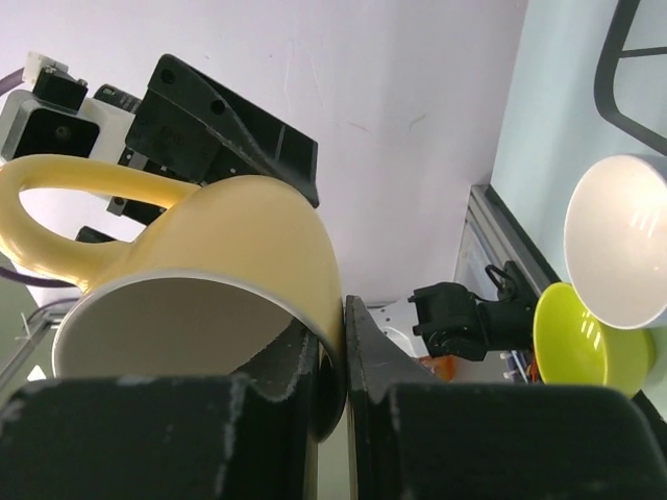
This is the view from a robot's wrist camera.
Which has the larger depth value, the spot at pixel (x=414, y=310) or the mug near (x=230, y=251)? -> spot at pixel (x=414, y=310)
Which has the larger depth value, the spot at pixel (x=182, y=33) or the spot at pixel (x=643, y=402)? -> spot at pixel (x=182, y=33)
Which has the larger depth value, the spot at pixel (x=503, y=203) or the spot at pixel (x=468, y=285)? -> spot at pixel (x=468, y=285)
